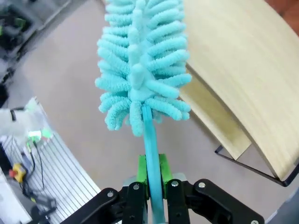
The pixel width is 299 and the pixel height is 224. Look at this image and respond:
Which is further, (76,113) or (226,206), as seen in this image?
(76,113)

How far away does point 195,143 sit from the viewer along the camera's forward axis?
0.51 m

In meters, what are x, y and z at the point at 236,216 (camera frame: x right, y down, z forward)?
(0.051, 0.060, 0.078)

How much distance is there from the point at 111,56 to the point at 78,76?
487 mm

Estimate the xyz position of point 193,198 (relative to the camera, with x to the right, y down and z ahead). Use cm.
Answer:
(3.1, 5.9, 10.8)

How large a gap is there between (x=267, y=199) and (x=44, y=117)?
1044mm

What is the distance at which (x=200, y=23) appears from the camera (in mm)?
193

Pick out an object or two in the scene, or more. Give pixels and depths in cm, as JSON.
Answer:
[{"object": "top board", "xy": [238, 75], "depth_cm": 18.3}]

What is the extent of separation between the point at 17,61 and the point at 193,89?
8.311 feet

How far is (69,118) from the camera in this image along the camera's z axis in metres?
0.56

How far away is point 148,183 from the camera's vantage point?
0.13 metres

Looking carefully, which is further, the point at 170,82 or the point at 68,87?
the point at 68,87

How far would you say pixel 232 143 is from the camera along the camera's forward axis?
0.34m

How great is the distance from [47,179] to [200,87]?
31.96 inches

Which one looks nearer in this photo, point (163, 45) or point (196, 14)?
point (163, 45)

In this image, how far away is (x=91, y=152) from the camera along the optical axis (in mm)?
540

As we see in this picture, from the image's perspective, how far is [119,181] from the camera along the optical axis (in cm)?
52.2

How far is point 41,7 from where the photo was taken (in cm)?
172.1
